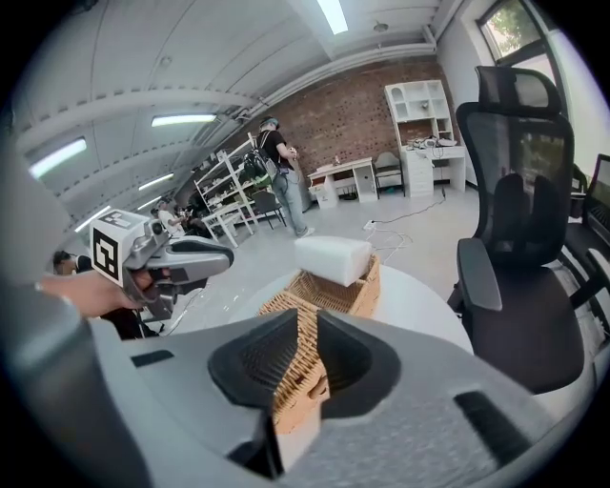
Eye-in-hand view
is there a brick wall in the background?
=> yes, there is
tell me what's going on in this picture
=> a gripper is held over a wicker basket on a white table in a workshop-like office, with people and furniture in the background.
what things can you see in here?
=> there's a wicker basket, a white block, a round white table, office chairs, desks, shelves and a few people.
What's the distance to the spot at pixel [351, 338] from the camera position? Measure in centimeters.
=> 6 centimeters
Estimate how far from the lens the spot at pixel [340, 302] is. Measure in centimeters.
=> 26 centimeters
does the camera sit more than 80 centimeters from the spot at pixel [357, 236]
Yes or no?
=> yes
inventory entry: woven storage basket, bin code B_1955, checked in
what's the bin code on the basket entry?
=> the bin code is B_1955.
